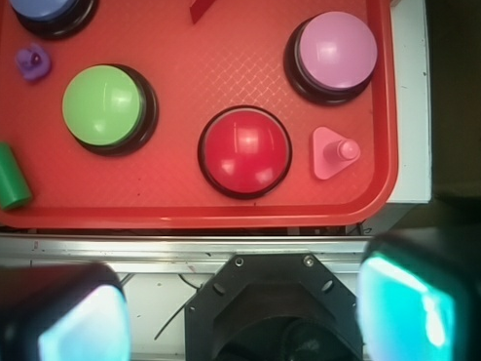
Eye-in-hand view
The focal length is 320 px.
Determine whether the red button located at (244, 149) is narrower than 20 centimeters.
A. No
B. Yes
B
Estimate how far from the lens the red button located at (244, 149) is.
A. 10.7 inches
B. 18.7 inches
A
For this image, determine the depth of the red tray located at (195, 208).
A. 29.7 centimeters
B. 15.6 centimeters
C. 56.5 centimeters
A
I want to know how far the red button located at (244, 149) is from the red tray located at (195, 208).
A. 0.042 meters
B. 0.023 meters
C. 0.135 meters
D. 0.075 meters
D
